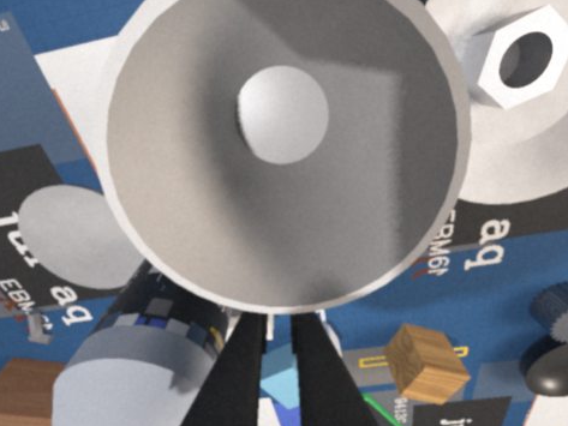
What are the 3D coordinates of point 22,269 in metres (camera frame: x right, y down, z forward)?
(-0.217, 0.046, 0.219)

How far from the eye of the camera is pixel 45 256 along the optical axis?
8.17 inches

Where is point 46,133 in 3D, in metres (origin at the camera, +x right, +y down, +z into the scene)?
(-0.152, -0.051, 0.167)

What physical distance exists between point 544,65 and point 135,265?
286 mm

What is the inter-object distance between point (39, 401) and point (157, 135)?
1.039ft

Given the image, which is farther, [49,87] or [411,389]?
[411,389]

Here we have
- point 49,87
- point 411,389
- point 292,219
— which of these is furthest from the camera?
point 411,389

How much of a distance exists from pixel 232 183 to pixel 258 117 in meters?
0.053

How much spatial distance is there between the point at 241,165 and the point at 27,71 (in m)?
0.136

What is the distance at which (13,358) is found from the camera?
27.0 cm

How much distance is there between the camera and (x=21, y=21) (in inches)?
5.47

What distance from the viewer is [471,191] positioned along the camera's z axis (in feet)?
0.551

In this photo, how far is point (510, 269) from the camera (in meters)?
0.223

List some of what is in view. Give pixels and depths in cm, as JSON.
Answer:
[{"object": "block", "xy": [281, 376], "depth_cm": 24.8}, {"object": "bottle", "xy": [141, 361], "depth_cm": 10.4}, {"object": "nut", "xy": [531, 65], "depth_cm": 14.0}, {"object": "coaster", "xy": [78, 237], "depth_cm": 19.9}, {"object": "cup", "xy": [281, 143], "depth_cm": 16.8}, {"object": "cube", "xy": [424, 365], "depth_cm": 21.7}]

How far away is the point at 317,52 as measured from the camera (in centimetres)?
10.0

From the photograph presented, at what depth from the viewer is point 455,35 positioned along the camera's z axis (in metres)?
0.139

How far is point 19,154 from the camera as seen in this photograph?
17.3 centimetres
